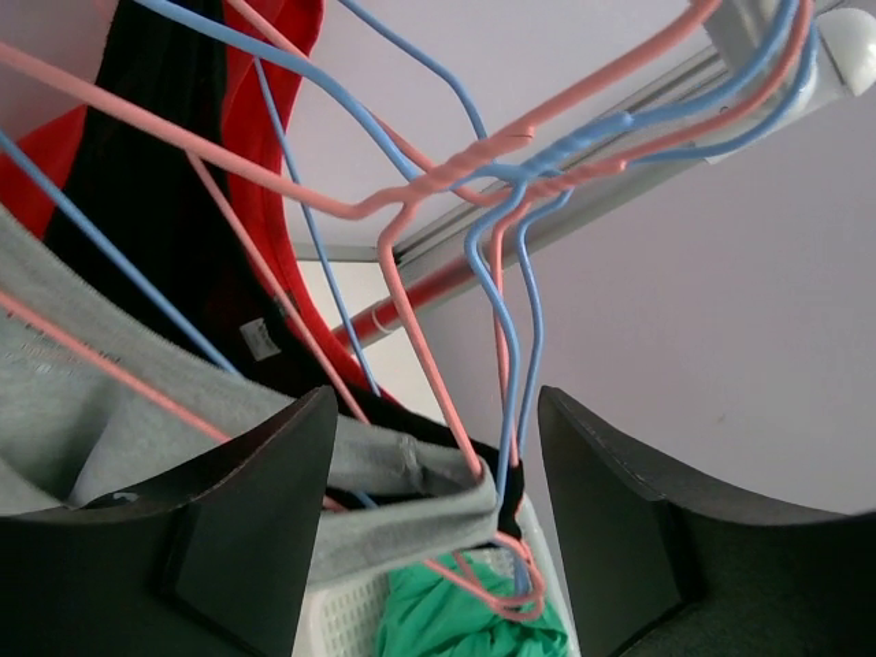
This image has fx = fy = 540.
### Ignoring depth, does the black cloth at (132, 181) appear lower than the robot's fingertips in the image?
No

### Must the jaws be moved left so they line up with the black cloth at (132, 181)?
Yes

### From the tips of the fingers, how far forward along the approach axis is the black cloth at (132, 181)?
Approximately 11.6 centimetres

